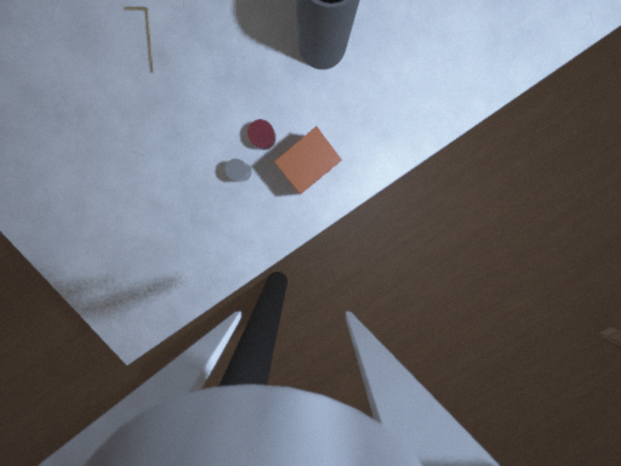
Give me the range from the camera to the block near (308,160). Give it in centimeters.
The depth is 28 centimeters.

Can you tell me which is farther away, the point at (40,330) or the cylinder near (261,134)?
The more distant is the point at (40,330).

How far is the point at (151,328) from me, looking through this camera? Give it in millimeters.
About 373 millimeters from the camera.

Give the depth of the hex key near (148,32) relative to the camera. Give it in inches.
The depth is 12 inches.

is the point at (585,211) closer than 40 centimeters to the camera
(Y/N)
N.

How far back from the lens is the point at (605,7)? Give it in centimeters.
It's roughly 31 centimeters from the lens.

